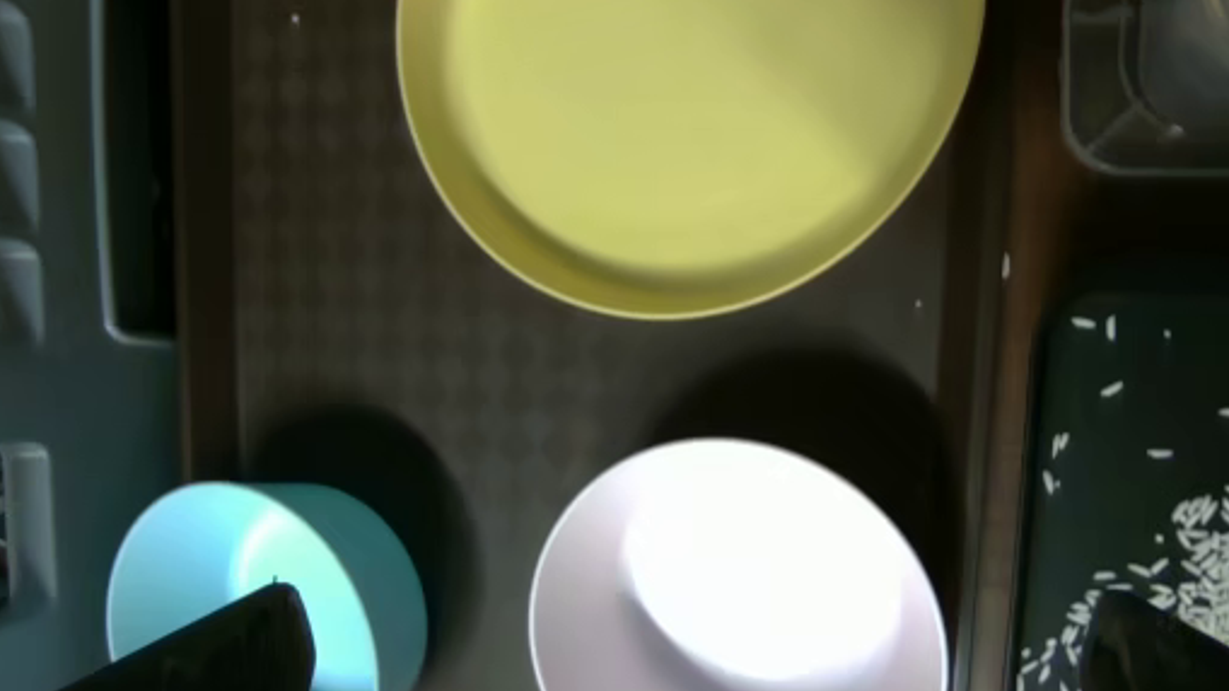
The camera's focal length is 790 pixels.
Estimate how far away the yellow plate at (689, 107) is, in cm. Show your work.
Physical size ≈ 17.2 cm
Edges: (411, 130), (947, 130)
Size in pixels = 947 - 411 = 536 px
Depth = focal length · physical size / size in pixels = 790 · 17.2 / 536 = 25.4 cm
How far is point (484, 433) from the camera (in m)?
0.287
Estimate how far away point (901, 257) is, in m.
0.241
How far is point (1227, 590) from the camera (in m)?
0.222
